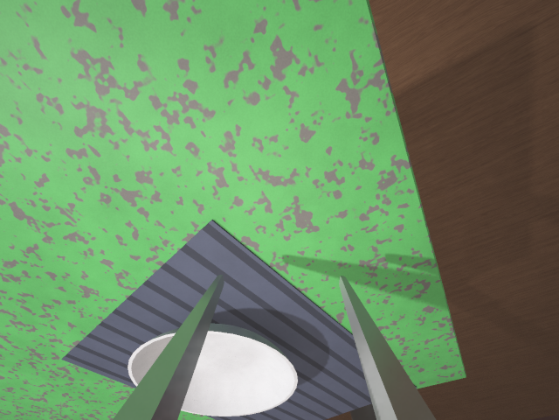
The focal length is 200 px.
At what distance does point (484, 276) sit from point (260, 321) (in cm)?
195.6

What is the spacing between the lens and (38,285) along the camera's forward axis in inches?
6.83

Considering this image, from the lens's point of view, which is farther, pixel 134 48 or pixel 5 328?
pixel 5 328

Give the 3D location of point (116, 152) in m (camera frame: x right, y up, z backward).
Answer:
(-0.102, 0.036, -0.122)

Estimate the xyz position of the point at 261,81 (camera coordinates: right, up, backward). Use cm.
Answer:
(-1.0, 6.9, -10.5)

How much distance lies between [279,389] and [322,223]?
197 millimetres

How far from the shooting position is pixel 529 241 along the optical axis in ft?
4.15

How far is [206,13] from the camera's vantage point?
93 mm

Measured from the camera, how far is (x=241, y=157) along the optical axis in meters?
0.12

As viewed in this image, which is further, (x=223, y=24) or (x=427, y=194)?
(x=427, y=194)

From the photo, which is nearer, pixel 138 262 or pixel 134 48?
pixel 134 48

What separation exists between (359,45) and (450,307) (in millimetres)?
2139

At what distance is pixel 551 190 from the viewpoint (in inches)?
43.63

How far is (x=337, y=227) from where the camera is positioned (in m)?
0.15

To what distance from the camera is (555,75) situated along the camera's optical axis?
866mm

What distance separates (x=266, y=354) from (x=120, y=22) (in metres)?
0.28

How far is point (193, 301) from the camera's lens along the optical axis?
18.1cm
